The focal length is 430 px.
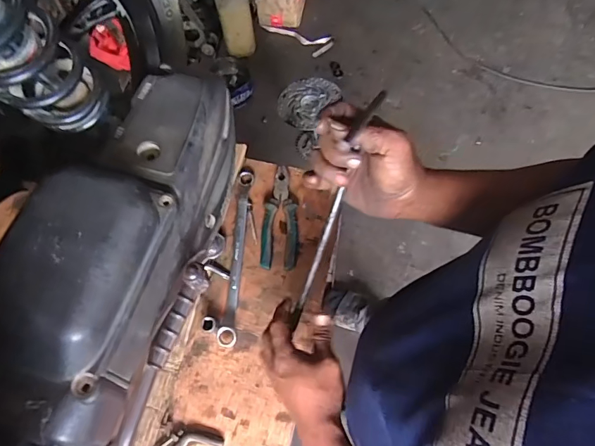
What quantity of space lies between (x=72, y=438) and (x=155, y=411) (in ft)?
1.23

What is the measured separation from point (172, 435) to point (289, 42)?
1.59m

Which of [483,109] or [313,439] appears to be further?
[483,109]

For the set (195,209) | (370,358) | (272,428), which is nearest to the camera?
(195,209)

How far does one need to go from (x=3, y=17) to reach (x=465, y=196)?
1.278ft

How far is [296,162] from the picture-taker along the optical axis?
1599 millimetres

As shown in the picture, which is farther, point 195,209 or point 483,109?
point 483,109

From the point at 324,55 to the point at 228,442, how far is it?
5.060ft

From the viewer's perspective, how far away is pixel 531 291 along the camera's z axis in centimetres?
25.5

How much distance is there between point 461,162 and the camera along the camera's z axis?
157.3 cm

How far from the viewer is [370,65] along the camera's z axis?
5.698 feet

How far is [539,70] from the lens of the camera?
1.77 meters

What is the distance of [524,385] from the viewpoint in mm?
226

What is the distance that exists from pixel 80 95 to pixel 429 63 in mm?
1680

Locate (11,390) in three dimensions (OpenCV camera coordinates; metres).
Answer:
(-0.171, 0.101, 0.249)

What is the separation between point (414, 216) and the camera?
437mm

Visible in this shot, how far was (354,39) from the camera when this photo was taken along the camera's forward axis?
178.9 cm

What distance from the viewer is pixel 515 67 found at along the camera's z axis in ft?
5.75

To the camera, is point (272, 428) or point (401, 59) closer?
point (272, 428)

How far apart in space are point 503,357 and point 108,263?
24.6 centimetres

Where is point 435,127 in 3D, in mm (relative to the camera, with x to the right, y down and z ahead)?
(527, -366, 1663)

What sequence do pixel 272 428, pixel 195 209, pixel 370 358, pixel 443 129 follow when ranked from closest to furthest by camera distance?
pixel 195 209 < pixel 370 358 < pixel 272 428 < pixel 443 129

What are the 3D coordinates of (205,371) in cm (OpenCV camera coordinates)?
(-13.4, 21.6, 61.6)
